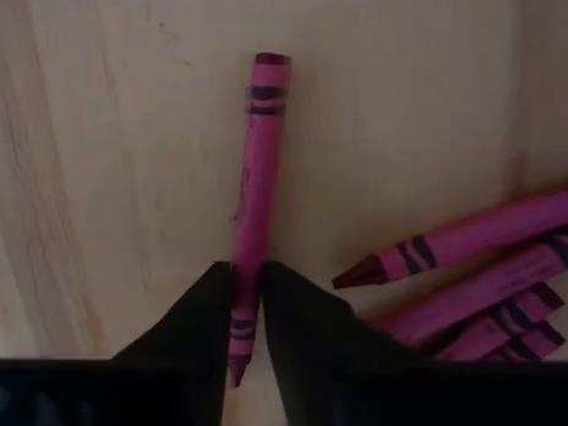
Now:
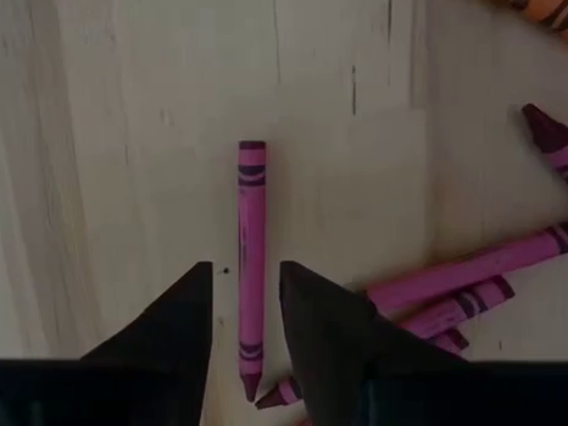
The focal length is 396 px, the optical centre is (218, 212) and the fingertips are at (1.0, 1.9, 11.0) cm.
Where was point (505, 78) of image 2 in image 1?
out of view
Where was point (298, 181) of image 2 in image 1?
[330, 100]
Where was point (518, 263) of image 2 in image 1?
out of view
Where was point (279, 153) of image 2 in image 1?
[307, 64]
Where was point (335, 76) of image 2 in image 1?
out of view
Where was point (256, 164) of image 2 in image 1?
[275, 85]
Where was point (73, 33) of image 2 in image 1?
out of view
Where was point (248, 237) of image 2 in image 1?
[251, 182]
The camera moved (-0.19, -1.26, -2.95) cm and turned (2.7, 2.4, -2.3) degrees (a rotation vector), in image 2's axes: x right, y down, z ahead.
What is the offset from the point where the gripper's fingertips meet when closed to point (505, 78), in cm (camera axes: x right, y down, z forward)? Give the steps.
Match in image 1: out of view, so can't triangulate
Estimated depth ~ 11.3 cm
Right of the camera = (x - centre x) * depth / focal length = (505 - 218) * 11.3 / 396 = 8.2 cm
Down from the camera = (y - centre y) * depth / focal length = (78 - 212) * 11.3 / 396 = -3.8 cm
From the fingertips = (right, down, depth) - fingertips = (8.2, -3.8, 11.3) - (1.0, 1.9, 11.0) = (7.2, -5.7, 0.3) cm
Is that point where the fingertips would close? no
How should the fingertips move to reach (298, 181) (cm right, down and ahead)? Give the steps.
Match in image 1: (330, 100)
Lens distortion: small
Without the rotation = (330, 100) rotated by (-2.7, -2.4, 2.3) degrees = (315, 125)
Shift in y = 125 - 181 = -56 px
Pixels from centre = 125 - 212 = -87 px
Depth = (focal length * move down - pixels from centre * move ahead) / shift = (396 * (-1.26) - (-87) * (-2.95)) / (-56) = (-498.96 - 256.65) / (-56) = -755.61 / (-56) = 13.5 cm
Right of the camera = (x - centre x) * depth / focal length = (298 - 218) * 13.5 / 396 = 2.7 cm
Down from the camera = (y - centre y) * depth / focal length = (181 - 212) * 13.5 / 396 = -1.1 cm
From the fingertips = (right, down, depth) - fingertips = (2.7, -1.1, 13.5) - (1.0, 1.9, 11.0) = (1.7, -3.0, 2.5) cm
Is that point where the fingertips would close? no
